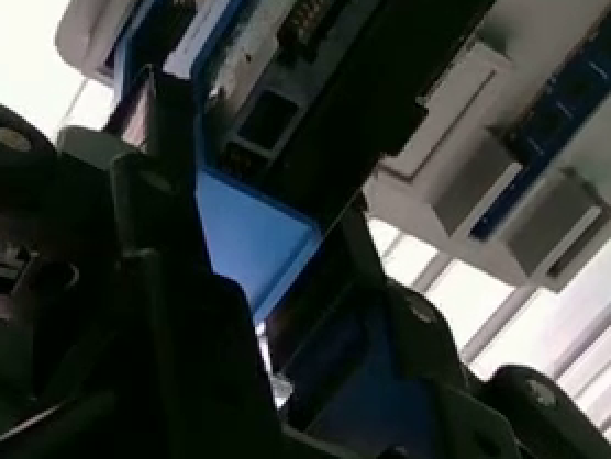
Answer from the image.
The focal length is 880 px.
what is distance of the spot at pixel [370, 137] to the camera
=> 0.126 metres
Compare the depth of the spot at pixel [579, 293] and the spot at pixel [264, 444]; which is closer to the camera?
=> The spot at pixel [264, 444]
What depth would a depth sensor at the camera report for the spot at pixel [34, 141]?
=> 0.105 metres
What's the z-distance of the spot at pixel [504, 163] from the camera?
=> 0.303 metres
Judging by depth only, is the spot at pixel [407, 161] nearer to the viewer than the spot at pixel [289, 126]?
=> Nope
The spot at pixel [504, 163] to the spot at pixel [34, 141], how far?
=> 0.221 metres
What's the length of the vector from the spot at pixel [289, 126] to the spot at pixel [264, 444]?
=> 0.059 metres
